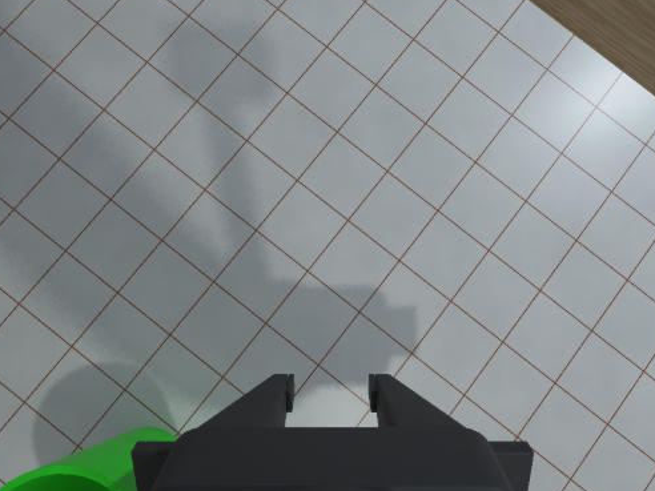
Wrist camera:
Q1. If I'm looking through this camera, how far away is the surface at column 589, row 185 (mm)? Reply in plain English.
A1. The distance between the camera and the surface at column 589, row 185 comes out to 275 millimetres.

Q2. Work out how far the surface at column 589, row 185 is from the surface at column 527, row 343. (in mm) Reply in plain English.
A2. Going straight from the surface at column 589, row 185 to the surface at column 527, row 343 covers 109 millimetres.

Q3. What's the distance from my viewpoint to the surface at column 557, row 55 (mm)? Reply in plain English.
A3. The range from the camera to the surface at column 557, row 55 is 286 millimetres.

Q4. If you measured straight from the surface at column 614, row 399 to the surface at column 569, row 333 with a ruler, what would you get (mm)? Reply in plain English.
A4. Between the surface at column 614, row 399 and the surface at column 569, row 333, the distance is 48 millimetres.

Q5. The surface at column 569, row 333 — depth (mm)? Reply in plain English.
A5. The surface at column 569, row 333 is at a depth of 262 millimetres.

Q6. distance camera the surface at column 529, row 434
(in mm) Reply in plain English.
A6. The distance between the lens and the surface at column 529, row 434 is 253 millimetres.

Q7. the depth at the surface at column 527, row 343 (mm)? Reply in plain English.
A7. The estimated depth of the surface at column 527, row 343 from the camera is 260 millimetres.

